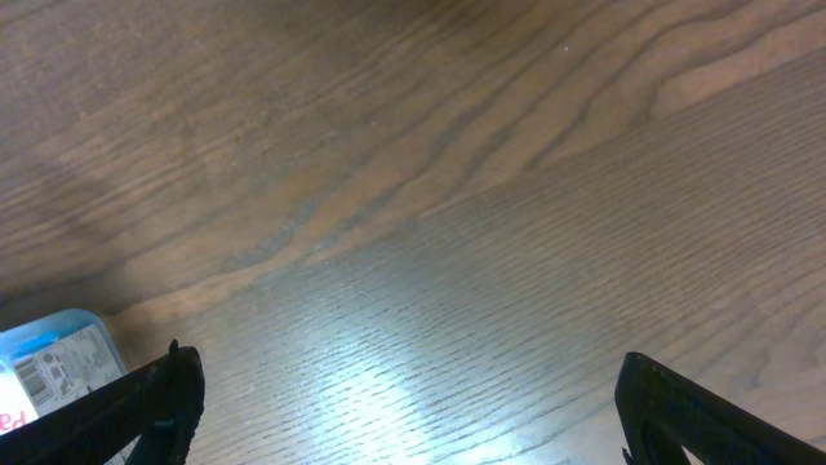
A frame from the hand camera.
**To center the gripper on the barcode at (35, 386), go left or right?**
From what I can see, left.

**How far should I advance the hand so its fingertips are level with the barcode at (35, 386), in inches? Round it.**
3 in or so.

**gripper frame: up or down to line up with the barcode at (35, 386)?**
Move down.

